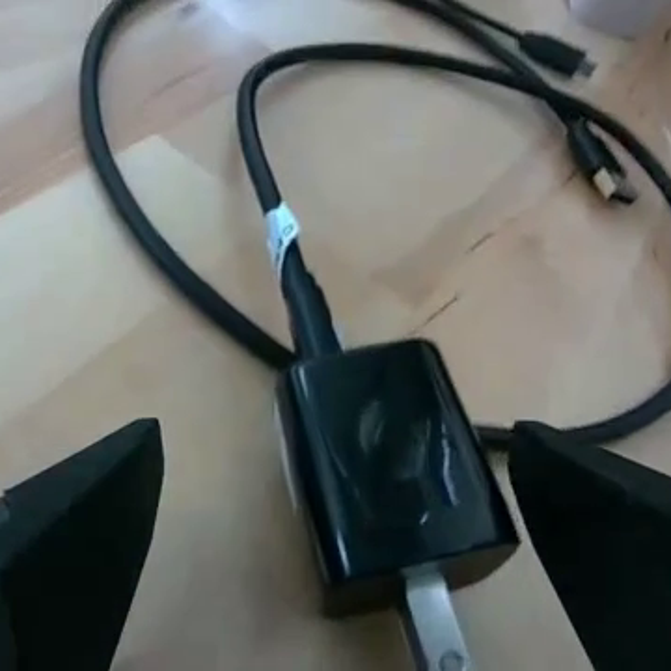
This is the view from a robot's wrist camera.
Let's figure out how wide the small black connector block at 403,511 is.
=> 1.2 in, roughly.
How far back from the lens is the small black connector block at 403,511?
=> Around 3.7 in.
